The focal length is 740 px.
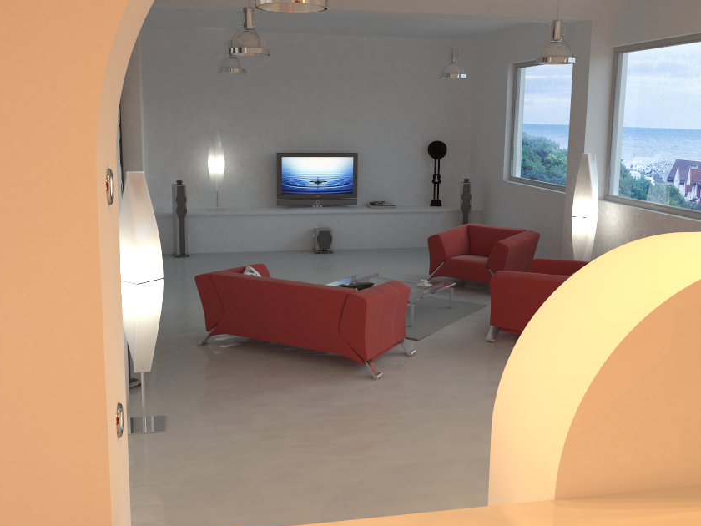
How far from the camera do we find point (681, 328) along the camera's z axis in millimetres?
2276

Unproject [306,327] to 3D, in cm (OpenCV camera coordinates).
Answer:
(-38, 56, 641)

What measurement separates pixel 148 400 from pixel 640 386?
13.9ft

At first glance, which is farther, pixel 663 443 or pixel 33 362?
pixel 663 443

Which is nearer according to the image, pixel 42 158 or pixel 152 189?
pixel 42 158

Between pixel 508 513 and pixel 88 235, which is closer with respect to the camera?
pixel 88 235

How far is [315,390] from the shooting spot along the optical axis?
19.5 ft

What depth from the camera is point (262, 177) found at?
12.4 m

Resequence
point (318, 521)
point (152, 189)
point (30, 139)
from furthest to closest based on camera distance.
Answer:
point (152, 189) → point (318, 521) → point (30, 139)

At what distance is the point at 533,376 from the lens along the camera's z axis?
8.33 ft

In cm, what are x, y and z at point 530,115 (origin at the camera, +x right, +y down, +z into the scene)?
(267, -219, 1091)

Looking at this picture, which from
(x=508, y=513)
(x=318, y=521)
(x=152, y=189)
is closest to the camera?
(x=508, y=513)

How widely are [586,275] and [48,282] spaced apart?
5.89 feet

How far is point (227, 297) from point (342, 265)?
430cm

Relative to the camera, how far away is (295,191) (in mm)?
12276

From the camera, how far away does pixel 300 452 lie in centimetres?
486

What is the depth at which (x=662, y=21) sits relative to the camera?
7.57m

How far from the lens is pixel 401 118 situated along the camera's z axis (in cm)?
1265

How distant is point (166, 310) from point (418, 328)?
2.84 metres

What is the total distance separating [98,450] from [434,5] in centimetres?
716

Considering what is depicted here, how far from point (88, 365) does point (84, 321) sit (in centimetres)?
12

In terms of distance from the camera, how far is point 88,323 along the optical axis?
191 centimetres

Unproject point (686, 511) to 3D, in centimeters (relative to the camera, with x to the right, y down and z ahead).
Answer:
(100, 74, 224)
